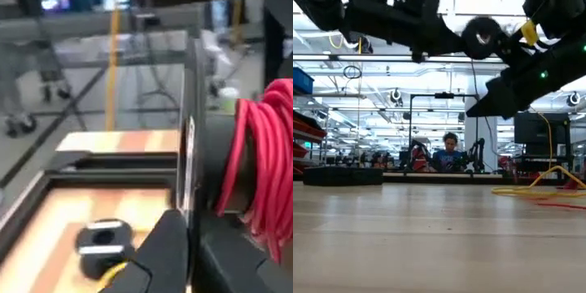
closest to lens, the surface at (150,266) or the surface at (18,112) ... the surface at (150,266)
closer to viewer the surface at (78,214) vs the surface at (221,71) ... the surface at (78,214)
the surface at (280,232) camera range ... 105 mm
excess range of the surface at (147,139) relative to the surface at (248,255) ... 637 mm
